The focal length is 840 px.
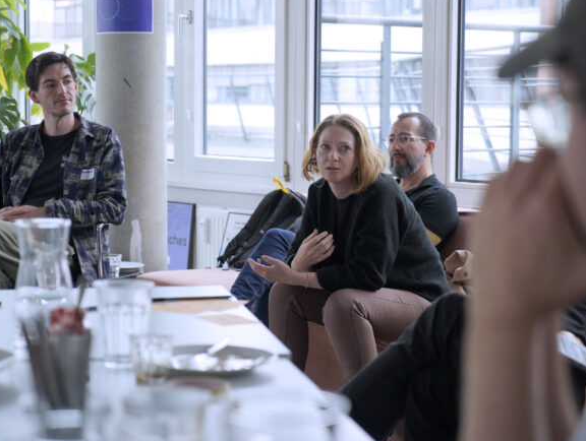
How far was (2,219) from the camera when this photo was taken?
11.5 feet

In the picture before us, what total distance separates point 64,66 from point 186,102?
2.04 metres

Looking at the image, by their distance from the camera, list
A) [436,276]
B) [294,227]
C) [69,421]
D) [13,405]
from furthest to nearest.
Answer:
[294,227], [436,276], [13,405], [69,421]

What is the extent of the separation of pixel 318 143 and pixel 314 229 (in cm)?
34

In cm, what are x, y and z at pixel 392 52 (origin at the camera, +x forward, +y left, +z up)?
(485, -57, 97)

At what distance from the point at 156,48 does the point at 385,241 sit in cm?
243

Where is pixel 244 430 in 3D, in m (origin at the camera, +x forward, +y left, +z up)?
(0.72, 0.04, -0.18)

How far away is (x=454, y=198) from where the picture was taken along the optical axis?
12.2 feet

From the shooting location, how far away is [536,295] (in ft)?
2.34

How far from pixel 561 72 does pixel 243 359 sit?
851mm

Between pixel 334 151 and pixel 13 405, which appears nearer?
pixel 13 405

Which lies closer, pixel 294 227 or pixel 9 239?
pixel 9 239

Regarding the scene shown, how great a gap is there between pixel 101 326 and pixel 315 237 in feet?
6.38

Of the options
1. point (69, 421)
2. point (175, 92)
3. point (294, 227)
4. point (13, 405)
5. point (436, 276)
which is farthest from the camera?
point (175, 92)

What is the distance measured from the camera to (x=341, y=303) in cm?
294

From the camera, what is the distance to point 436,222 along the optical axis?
358cm

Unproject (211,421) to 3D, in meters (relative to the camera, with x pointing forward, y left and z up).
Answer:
(0.96, 0.09, -0.23)

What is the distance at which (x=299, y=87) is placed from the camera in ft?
17.1

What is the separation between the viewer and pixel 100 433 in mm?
844

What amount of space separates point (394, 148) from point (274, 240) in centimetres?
72

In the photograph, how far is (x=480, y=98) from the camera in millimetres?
4456

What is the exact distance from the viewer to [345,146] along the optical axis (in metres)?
3.23

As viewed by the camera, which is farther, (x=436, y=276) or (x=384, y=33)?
(x=384, y=33)
